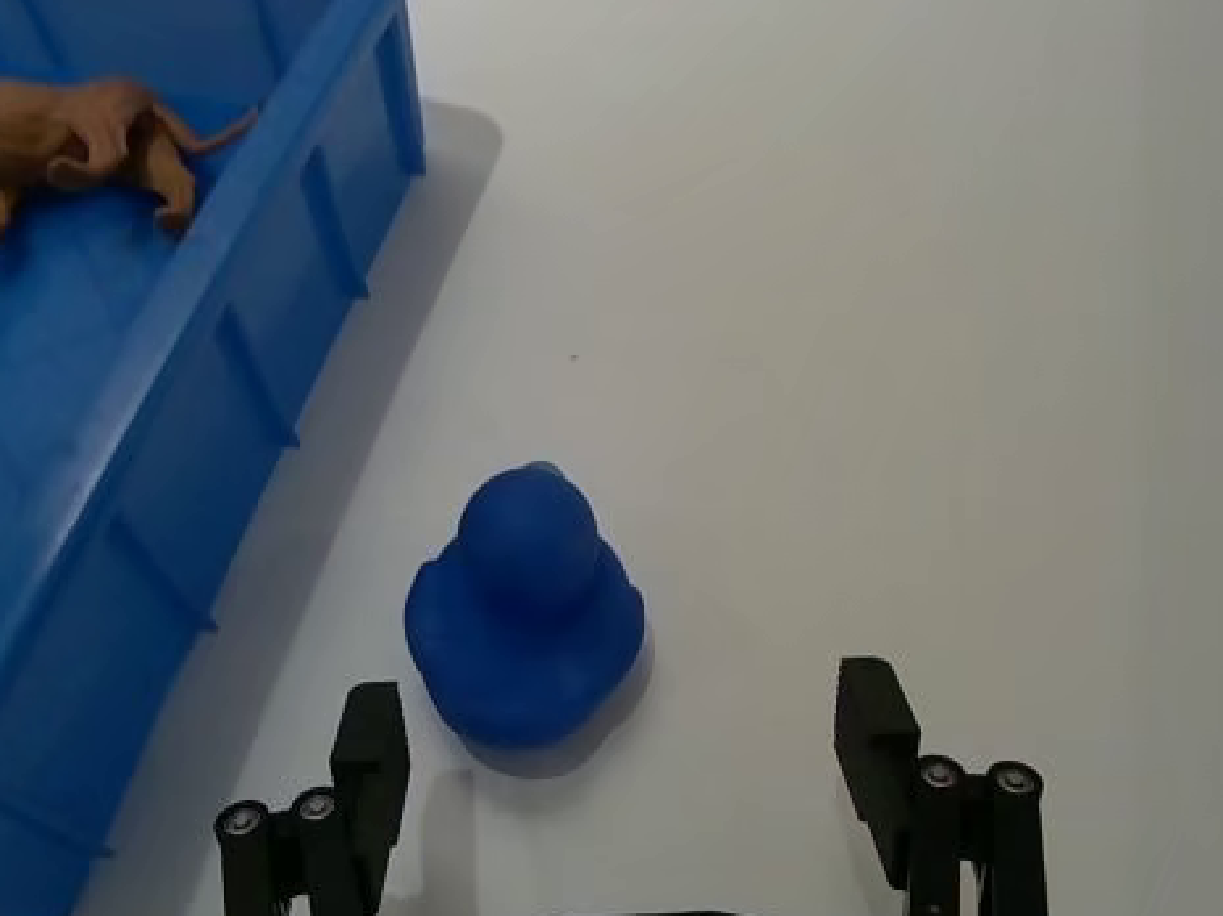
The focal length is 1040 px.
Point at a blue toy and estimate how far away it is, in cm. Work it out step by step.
Pixel: (527, 622)
Edges: (462, 516), (579, 725)
Size in the image = √((579 − 462)² + (725 − 516)²) = 240 px
True size ≈ 4.5 cm
Depth = focal length × true size ÷ size in the image = 1040 × 4.5 ÷ 240 = 19.5 cm
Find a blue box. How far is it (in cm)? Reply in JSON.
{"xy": [19, 451], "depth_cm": 24.4}
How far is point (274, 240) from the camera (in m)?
0.216
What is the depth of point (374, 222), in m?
0.275
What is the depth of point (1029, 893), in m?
0.133
